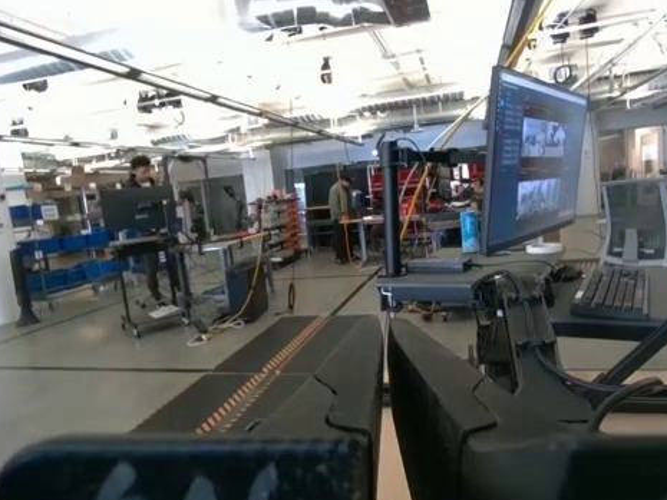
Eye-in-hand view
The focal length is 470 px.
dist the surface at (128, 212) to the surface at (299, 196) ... 2.33 metres.
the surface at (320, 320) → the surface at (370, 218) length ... 2.21 metres.
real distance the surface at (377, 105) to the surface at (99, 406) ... 4.52 metres.
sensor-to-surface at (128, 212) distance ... 4.62 metres.
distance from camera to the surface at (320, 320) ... 4.40 metres.
